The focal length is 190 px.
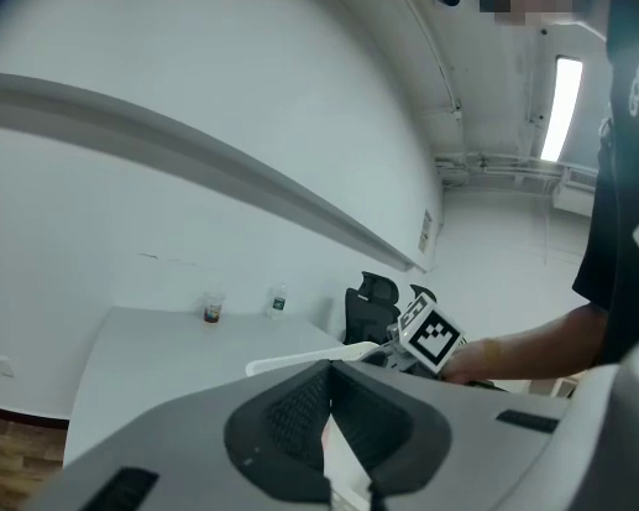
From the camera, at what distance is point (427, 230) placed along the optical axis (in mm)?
2459

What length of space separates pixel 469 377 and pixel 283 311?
107.1 cm

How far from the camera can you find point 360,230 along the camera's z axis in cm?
150.7

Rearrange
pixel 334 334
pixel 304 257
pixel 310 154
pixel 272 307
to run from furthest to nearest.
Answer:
pixel 334 334 > pixel 304 257 > pixel 272 307 > pixel 310 154

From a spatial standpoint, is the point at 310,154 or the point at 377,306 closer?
the point at 310,154

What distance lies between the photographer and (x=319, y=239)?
4.142ft

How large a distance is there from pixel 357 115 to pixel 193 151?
3.385ft

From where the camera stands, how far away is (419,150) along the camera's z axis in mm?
1916

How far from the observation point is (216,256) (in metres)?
0.819

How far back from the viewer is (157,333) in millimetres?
502

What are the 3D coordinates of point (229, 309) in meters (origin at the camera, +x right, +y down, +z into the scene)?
(-0.469, 0.276, 0.890)

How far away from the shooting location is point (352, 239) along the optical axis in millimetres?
1526

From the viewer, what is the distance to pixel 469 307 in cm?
228.6

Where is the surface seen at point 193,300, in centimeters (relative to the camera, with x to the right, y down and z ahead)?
(-58.6, 19.7, 76.0)

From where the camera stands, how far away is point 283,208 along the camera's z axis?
3.391 ft

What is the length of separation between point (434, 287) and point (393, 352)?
10.082 ft

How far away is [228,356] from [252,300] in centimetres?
45.5

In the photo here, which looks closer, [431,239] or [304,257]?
[304,257]

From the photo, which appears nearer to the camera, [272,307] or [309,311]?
[272,307]

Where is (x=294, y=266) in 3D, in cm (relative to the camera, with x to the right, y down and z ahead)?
(-15.4, 6.8, 115.4)

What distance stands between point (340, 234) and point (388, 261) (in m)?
0.930

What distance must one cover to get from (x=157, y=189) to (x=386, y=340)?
135.8 cm

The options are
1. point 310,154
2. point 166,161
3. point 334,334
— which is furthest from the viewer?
point 334,334
